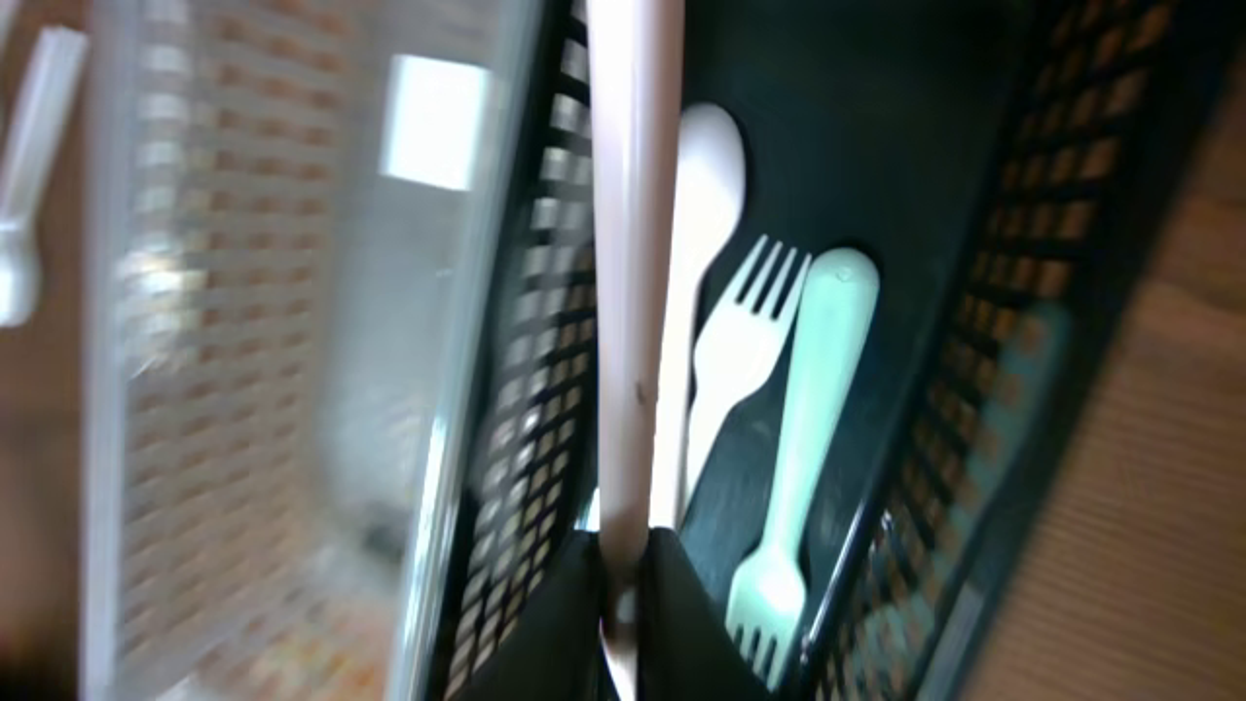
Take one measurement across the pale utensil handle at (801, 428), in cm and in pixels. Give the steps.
Physical size ≈ 10.1 cm
Opposite edges: (768, 545), (853, 249)
Size in pixels = √((853 - 768)² + (545 - 249)²) = 308 px
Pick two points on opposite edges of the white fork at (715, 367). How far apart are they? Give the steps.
Physical size ≈ 2.4 cm
Opposite edges: (693, 356), (758, 388)
Size in pixels = √((758 - 693)² + (388 - 356)²) = 72 px
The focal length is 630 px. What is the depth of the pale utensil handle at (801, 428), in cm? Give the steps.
Distance = focal length · physical size / size in pixels = 630 · 10.1 / 308 = 20.7 cm
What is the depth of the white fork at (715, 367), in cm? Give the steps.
Distance = focal length · physical size / size in pixels = 630 · 2.4 / 72 = 21.0 cm
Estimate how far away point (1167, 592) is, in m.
0.194
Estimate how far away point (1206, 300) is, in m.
0.179
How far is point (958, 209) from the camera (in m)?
0.187
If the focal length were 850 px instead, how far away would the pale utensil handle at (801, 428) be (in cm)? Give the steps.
Distance = focal length · physical size / size in pixels = 850 · 10.1 / 308 = 27.9 cm
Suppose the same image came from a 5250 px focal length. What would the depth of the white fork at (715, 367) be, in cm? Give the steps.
Distance = focal length · physical size / size in pixels = 5250 · 2.4 / 72 = 175.0 cm
